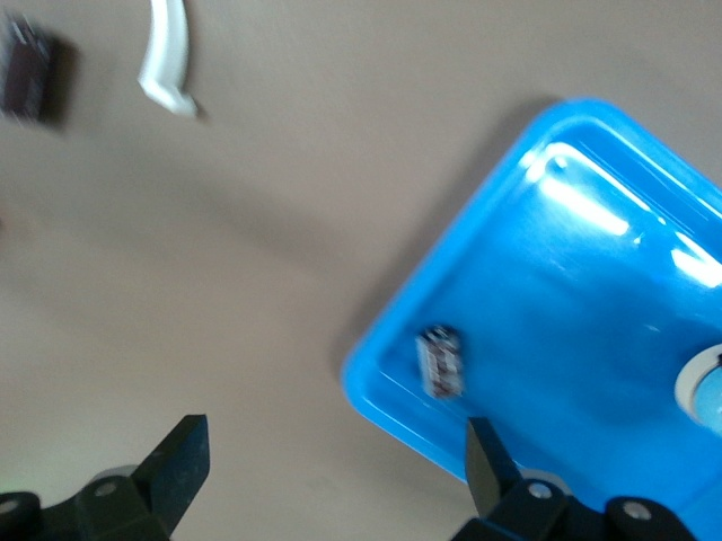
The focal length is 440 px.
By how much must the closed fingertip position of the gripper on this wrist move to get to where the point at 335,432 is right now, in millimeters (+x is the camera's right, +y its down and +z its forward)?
(-14, 71, 206)

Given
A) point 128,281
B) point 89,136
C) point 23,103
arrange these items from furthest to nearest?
point 128,281 > point 89,136 > point 23,103

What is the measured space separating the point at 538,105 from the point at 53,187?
1.166 ft

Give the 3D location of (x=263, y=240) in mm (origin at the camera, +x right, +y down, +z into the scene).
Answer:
(-75, -26, 326)

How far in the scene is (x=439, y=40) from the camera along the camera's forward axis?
0.911 ft

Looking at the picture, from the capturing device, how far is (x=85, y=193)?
12.90 inches

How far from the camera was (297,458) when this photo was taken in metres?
0.382

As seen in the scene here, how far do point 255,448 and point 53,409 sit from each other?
18.7 centimetres

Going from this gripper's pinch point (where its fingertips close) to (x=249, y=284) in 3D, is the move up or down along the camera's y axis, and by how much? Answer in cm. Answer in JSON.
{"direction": "up", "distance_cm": 5.5}

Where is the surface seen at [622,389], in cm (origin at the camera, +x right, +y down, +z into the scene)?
(19.7, 8.7, 33.2)

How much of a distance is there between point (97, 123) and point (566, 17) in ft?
1.063

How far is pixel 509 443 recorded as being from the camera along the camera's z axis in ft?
1.158

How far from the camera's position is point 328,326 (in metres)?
0.342

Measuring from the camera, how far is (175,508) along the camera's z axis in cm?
12.5

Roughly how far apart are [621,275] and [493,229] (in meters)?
0.097

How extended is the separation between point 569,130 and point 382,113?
0.386 feet

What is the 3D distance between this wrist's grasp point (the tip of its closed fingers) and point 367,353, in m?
0.146

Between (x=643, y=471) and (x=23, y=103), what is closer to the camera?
(x=23, y=103)

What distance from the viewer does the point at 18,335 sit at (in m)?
0.370

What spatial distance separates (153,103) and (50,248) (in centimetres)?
14.8

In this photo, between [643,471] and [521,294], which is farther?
[643,471]

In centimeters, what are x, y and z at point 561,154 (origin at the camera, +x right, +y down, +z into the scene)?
(13.1, -8.0, 28.9)

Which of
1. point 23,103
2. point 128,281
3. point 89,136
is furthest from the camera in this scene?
point 128,281

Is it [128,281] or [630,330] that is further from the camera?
[128,281]

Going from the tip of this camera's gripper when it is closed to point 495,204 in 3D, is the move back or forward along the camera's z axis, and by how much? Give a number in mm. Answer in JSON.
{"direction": "forward", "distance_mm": 109}

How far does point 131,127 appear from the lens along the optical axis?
0.310m

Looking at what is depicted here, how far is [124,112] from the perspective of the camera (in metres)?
0.308
